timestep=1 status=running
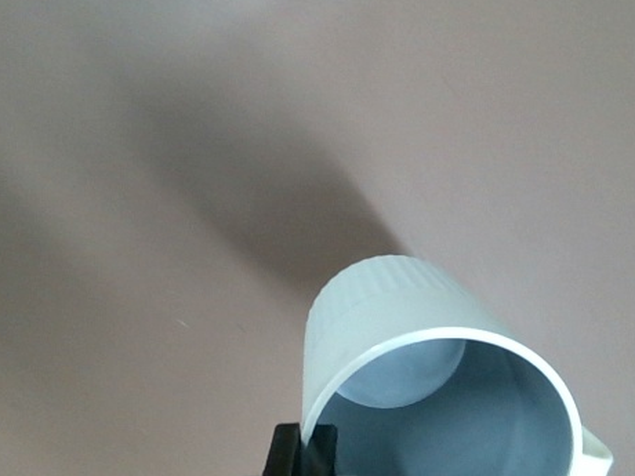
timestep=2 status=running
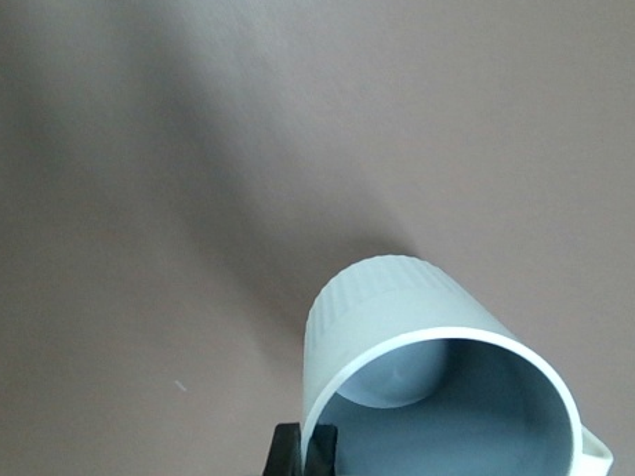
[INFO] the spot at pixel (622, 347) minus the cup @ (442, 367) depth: 38 millimeters.
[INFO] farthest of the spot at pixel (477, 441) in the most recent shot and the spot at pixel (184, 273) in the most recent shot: The spot at pixel (184, 273) in the most recent shot.
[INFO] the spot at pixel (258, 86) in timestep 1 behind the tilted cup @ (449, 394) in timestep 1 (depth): 120 millimeters.
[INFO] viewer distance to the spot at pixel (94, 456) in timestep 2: 263 millimeters.
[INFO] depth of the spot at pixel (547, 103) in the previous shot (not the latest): 327 millimeters.
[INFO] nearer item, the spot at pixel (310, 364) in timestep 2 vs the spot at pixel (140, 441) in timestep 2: The spot at pixel (310, 364) in timestep 2.
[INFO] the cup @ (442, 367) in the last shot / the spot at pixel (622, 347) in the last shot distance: 111 millimeters.
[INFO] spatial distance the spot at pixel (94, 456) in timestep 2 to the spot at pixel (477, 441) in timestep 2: 186 millimeters.
